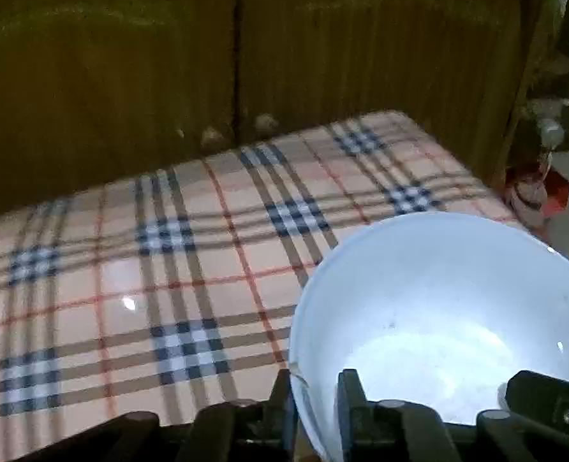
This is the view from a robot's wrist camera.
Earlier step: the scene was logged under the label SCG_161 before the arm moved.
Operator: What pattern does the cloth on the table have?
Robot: Plaid check
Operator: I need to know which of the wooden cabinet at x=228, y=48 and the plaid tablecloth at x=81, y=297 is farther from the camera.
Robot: The wooden cabinet
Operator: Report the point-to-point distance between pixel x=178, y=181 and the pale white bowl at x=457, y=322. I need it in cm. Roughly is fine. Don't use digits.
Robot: Thirty centimetres
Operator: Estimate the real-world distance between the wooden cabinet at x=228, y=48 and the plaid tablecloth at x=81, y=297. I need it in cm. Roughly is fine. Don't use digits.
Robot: Twenty-eight centimetres
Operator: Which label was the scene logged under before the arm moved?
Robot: SCG_161
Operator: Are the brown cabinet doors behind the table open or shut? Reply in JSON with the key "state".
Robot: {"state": "shut"}
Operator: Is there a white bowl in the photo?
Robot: Yes, there is a white bowl on the right.
